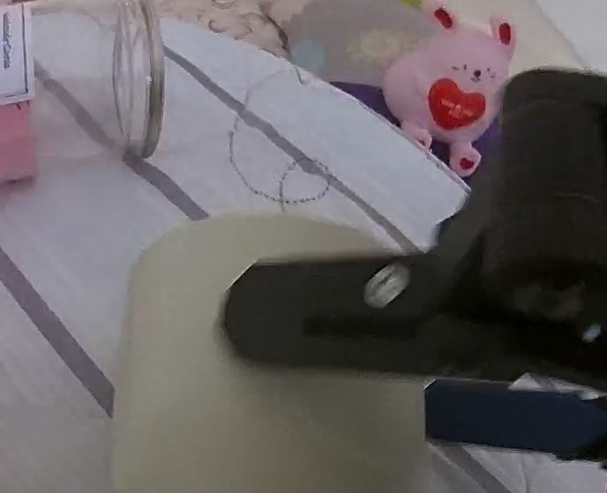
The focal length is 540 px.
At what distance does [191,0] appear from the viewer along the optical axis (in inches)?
45.00

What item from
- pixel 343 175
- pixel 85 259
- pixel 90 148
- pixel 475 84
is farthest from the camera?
pixel 475 84

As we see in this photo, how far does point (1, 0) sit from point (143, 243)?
2.749 feet

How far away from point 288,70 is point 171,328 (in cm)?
20.9

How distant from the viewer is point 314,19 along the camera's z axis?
104.9 cm

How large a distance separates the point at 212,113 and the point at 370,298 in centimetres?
18.6

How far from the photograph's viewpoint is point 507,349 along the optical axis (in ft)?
0.207

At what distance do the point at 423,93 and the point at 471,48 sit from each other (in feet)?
0.212

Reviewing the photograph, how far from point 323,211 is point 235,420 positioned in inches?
5.49

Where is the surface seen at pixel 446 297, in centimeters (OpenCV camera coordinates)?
(1.8, 0.6, 6.7)

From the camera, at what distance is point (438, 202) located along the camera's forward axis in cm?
25.2

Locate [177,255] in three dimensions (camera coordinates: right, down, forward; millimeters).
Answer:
(-27, 1, 116)

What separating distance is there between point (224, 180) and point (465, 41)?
34.9 cm

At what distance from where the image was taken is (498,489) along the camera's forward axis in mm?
169

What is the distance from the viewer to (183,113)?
0.238m

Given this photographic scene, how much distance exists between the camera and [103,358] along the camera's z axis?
0.519 ft

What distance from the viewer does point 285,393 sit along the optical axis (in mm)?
95

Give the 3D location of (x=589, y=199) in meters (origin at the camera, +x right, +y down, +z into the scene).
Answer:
(0.025, -0.005, 0.044)

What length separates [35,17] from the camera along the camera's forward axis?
15.9 cm

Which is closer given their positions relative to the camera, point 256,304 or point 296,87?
point 256,304

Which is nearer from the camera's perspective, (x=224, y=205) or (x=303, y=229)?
(x=303, y=229)

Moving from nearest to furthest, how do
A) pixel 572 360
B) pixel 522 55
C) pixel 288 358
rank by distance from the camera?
pixel 572 360 < pixel 288 358 < pixel 522 55
